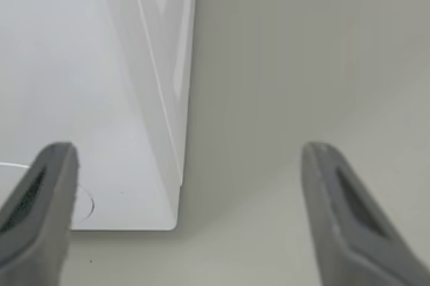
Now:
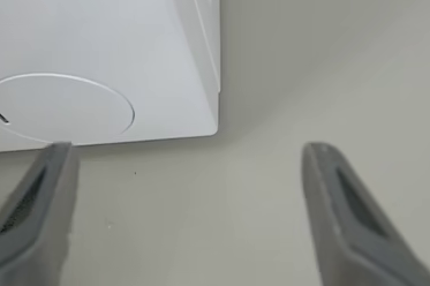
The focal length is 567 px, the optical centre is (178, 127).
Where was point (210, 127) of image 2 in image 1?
[168, 222]
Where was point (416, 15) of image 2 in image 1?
[376, 126]
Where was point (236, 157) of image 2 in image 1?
[195, 251]
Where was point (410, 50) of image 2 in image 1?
[369, 160]
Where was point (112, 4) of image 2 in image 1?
[80, 108]
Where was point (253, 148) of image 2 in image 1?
[210, 246]
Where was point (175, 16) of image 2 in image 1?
[142, 123]
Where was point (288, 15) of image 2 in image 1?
[255, 114]
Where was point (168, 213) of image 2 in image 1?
out of view
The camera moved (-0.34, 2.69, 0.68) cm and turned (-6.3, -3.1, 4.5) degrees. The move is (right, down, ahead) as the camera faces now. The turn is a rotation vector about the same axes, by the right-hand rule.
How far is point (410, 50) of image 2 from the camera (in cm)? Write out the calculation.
In image 1: (369, 160)
Lens distortion: small
With the camera's turn undone = (369, 160) rotated by (6.3, 3.1, -4.5) degrees = (404, 81)
Shift in y = 81 − 50 = 31 px
Pixels from centre = 81 − 127 = -46 px
Depth = (focal length × move down − pixels from centre × move ahead) / shift = (567 × 2.69 − (-46) × 0.68) / 31 = (1525.23 − (-31.28)) / 31 = 1556.51 / 31 = 50.2 cm
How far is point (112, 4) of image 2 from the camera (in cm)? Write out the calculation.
In image 1: (80, 108)
Lens distortion: small
With the camera's turn undone = (80, 108) rotated by (6.3, 3.1, -4.5) degrees = (107, 52)
Shift in y = 52 − 4 = 48 px
Pixels from centre = 52 − 127 = -75 px
Depth = (focal length × move down − pixels from centre × move ahead) / shift = (567 × 2.69 − (-75) × 0.68) / 48 = (1525.23 − (-51)) / 48 = 1576.23 / 48 = 32.8 cm
